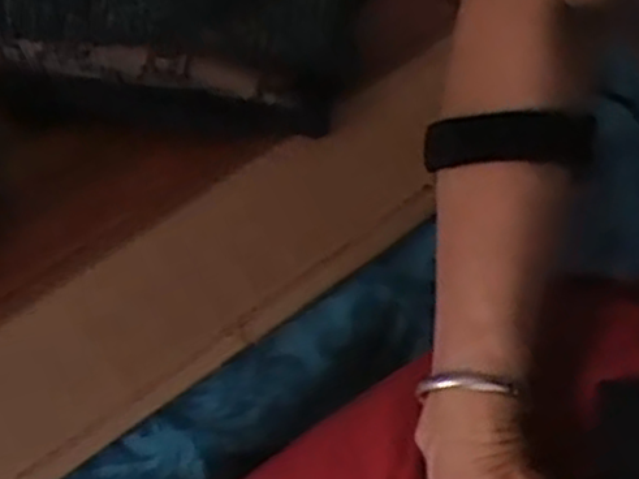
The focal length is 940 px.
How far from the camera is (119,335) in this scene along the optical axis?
566mm

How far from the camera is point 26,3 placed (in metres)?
0.607

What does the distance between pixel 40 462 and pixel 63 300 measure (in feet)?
0.341

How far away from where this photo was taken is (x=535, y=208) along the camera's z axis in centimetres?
40.9

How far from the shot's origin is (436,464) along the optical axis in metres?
0.412

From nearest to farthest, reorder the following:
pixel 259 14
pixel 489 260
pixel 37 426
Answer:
pixel 489 260 < pixel 37 426 < pixel 259 14

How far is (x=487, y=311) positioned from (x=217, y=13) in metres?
0.311

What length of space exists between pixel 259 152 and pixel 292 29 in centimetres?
8.6

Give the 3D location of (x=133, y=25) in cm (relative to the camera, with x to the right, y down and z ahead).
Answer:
(-12.2, -14.0, 61.9)

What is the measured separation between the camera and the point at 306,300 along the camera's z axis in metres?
0.593

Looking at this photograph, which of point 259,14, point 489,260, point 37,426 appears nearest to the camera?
point 489,260

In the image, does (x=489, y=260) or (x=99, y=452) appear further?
(x=99, y=452)

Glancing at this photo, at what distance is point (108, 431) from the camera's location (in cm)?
54.3

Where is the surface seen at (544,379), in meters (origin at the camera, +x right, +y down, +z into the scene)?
(0.107, 0.067, 0.447)

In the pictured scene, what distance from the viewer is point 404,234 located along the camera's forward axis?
2.023 ft

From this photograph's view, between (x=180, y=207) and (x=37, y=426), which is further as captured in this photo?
(x=180, y=207)

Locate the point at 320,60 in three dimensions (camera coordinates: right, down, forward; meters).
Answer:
(0.001, -0.124, 0.655)

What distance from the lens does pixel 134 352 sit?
560 mm

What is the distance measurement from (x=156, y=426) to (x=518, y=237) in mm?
255

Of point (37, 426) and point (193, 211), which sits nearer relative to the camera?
point (37, 426)

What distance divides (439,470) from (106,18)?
14.73 inches

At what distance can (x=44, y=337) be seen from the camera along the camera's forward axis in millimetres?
567

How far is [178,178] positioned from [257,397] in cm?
16.5
